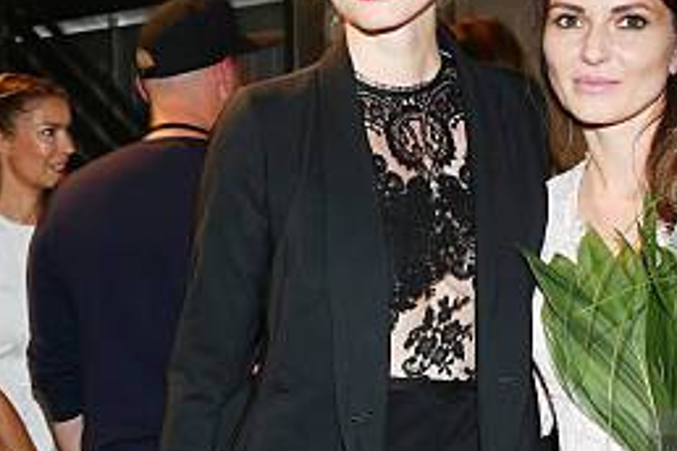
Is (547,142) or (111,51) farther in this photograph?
(111,51)

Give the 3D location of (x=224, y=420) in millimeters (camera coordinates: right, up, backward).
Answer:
(-134, -231, -2068)

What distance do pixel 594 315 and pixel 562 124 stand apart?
41cm

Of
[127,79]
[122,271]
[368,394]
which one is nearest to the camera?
[368,394]

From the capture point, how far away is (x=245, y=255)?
6.72 feet

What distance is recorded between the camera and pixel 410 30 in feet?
7.05

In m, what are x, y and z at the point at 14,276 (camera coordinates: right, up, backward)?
(-0.66, -0.11, -3.64)

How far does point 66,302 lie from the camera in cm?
315

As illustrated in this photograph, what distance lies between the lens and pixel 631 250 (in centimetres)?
187

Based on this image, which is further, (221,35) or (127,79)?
(127,79)

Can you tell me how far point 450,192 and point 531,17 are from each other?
0.93 feet

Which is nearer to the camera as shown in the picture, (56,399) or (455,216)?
(455,216)

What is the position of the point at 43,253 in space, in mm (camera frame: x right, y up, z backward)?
(-523, -50, -3167)

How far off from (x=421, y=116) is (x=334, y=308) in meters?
0.29

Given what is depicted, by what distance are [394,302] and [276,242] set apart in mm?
155

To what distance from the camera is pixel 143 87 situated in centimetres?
331

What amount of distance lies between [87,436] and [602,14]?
1.45m

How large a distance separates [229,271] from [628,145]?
20.0 inches

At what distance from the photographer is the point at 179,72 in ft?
10.6

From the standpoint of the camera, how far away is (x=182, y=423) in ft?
6.78

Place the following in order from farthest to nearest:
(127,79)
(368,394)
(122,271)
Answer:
(127,79), (122,271), (368,394)

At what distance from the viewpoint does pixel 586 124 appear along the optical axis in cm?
212

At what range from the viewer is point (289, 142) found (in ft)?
6.82
